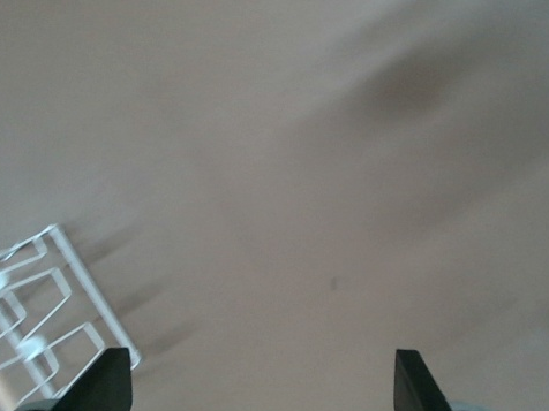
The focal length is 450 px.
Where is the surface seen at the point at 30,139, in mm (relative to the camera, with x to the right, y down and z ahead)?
(-335, -90, 623)

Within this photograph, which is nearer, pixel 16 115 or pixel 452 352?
pixel 16 115

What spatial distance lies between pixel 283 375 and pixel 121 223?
321mm

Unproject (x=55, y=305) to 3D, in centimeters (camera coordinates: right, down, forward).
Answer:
(-30.8, 14.2, 63.8)

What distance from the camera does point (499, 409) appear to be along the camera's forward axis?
0.673 m

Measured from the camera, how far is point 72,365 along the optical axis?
646 millimetres

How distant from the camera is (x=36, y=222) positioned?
24.84 inches

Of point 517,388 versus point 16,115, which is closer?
point 16,115

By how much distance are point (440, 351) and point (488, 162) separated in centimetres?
29.2

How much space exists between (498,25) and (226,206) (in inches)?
18.61

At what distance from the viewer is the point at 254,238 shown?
642mm

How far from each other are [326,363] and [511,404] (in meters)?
0.299

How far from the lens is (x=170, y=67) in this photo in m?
0.623

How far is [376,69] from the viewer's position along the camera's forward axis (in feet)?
2.075

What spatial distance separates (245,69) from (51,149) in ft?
0.949

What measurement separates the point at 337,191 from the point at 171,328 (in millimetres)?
310

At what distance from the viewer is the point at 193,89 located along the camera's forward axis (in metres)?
0.626

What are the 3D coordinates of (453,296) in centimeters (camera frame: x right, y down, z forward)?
(26.9, 13.7, 65.8)

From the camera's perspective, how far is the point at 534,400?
67.3cm

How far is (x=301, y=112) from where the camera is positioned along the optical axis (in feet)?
2.077

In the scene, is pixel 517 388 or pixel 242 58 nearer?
pixel 242 58
